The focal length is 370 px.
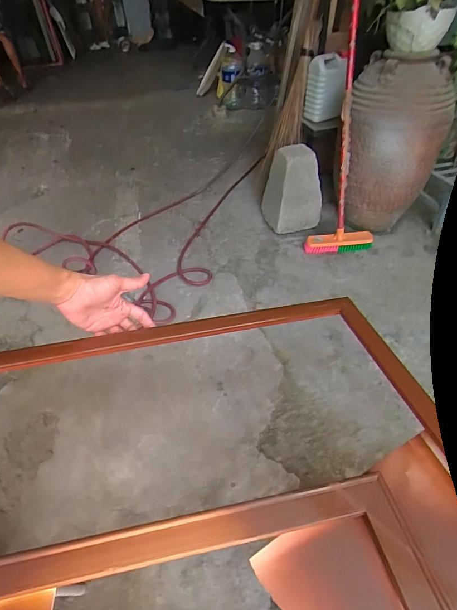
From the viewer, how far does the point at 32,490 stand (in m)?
0.868

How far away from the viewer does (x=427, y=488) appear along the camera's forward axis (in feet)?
1.417

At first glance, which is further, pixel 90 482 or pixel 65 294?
pixel 90 482

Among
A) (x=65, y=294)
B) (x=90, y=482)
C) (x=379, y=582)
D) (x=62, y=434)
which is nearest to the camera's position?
(x=379, y=582)

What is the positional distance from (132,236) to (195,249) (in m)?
0.303

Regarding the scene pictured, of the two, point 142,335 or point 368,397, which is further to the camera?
point 368,397

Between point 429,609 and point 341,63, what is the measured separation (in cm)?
173.6

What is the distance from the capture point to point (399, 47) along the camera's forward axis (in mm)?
1185

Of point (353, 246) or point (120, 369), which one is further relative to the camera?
point (353, 246)

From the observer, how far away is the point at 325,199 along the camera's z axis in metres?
1.786

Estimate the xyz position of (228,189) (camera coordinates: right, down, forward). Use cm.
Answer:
(-0.3, -59.0, 187.9)

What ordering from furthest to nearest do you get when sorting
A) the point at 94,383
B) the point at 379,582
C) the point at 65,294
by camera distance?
the point at 94,383 → the point at 65,294 → the point at 379,582

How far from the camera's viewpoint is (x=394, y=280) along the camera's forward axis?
1363mm

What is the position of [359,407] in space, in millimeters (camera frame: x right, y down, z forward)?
(350, 274, 994)

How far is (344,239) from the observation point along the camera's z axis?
146.1 centimetres

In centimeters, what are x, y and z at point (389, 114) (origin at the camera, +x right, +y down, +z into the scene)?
(54.2, -64.4, 125.3)

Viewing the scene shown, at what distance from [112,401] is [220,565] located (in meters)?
0.490

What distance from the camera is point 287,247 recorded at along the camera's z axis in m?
1.542

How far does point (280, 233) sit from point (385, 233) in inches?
17.59

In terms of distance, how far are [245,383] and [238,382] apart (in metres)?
0.021

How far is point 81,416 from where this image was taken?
39.15 inches

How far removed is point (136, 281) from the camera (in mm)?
558

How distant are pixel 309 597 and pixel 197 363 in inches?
30.65
